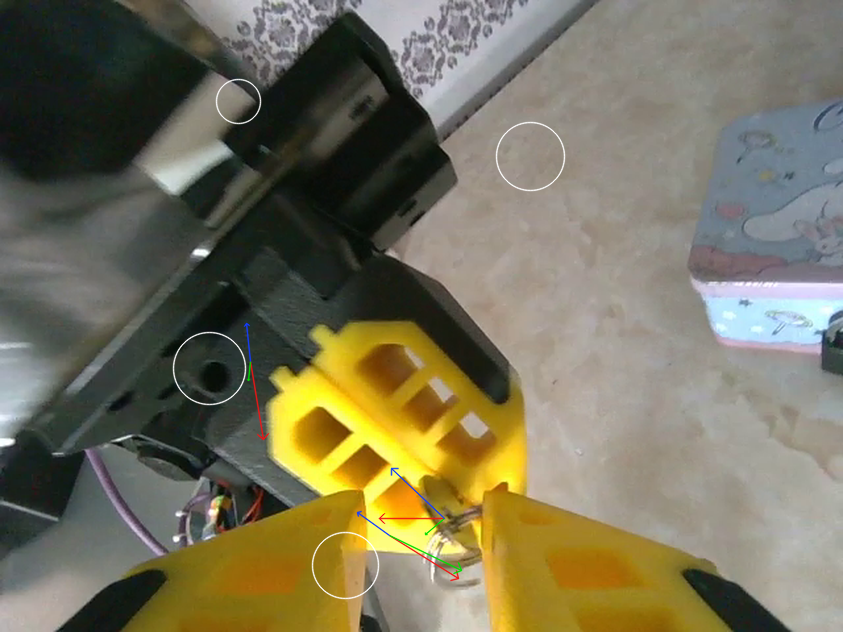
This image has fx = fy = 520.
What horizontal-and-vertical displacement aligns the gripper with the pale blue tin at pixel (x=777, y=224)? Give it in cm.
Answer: Go 18.9 cm to the right and 0.0 cm up.
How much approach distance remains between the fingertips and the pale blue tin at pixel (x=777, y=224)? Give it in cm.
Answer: Approximately 19.8 cm.
